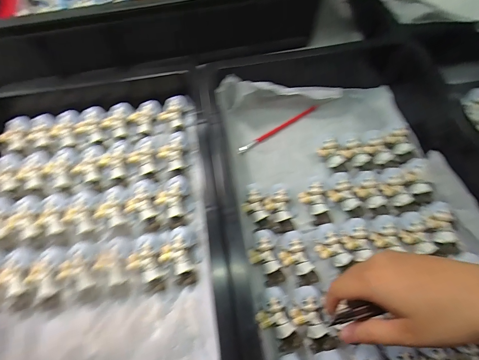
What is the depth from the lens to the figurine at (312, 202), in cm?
35.2
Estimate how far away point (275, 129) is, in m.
0.41
